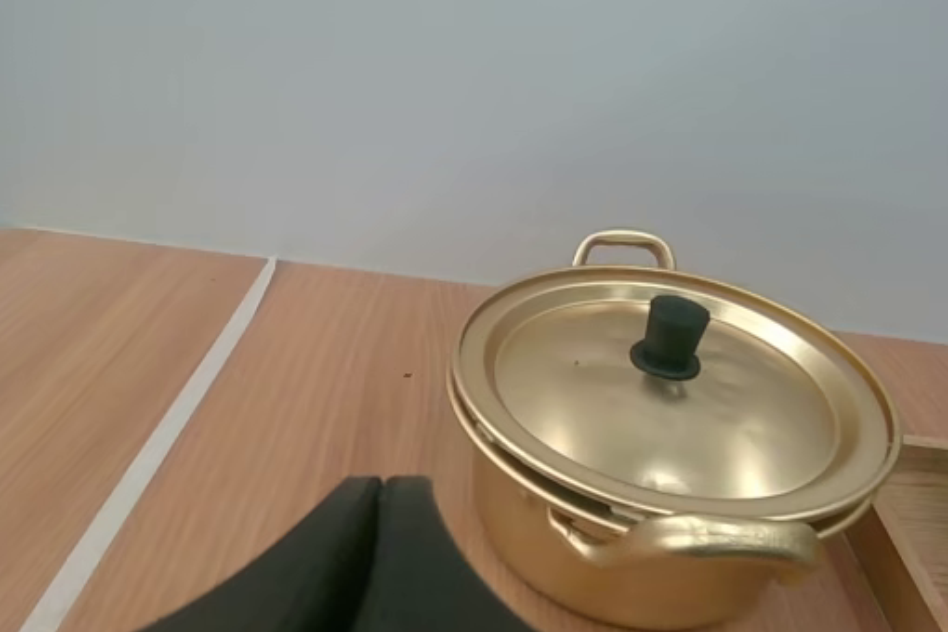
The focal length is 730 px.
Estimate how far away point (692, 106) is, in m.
0.43
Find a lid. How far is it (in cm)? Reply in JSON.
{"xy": [666, 391], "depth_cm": 27.2}
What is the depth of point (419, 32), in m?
0.42
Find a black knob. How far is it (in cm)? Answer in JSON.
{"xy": [666, 354], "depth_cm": 27.6}
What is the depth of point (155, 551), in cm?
27.8
